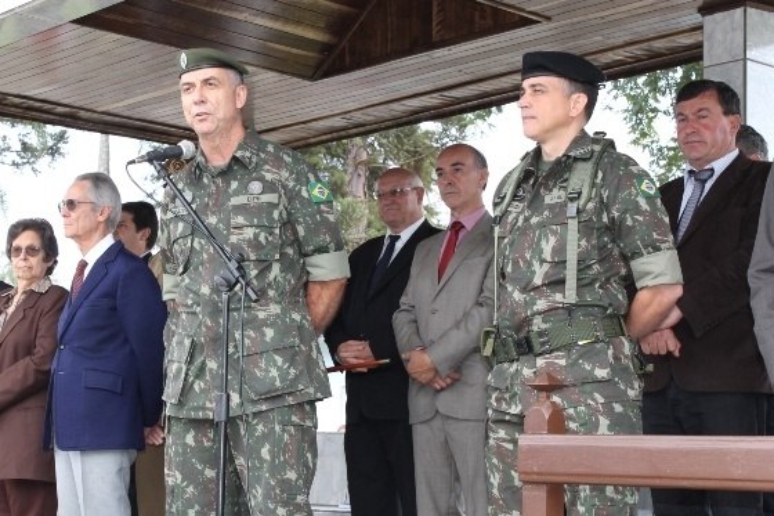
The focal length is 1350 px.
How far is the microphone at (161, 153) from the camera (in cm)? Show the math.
Edge pixels: (128, 161), (194, 154)
Actual span parallel to the image plane: about 20.5 cm
Apparent span = sqrt((194 - 128)^2 + (161 - 154)^2) = 66 px
Depth = focal length * actual span / apparent span = 1350 * 20.5 / 66 = 419.3 cm
